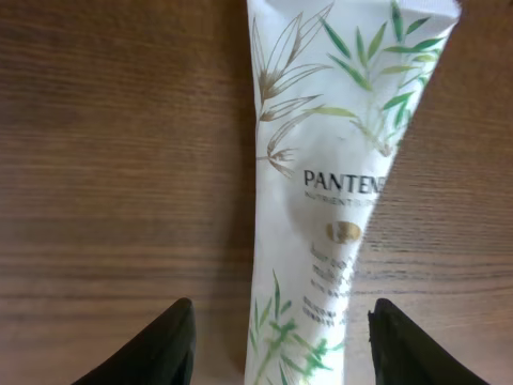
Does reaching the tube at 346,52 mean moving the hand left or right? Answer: right
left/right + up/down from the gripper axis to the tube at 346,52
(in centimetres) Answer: 2.1 to the right; 6.6 up
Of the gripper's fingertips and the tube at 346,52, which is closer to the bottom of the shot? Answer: the gripper's fingertips
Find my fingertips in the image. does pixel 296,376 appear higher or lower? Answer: lower
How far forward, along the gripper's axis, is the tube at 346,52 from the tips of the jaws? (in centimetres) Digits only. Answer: 4.0
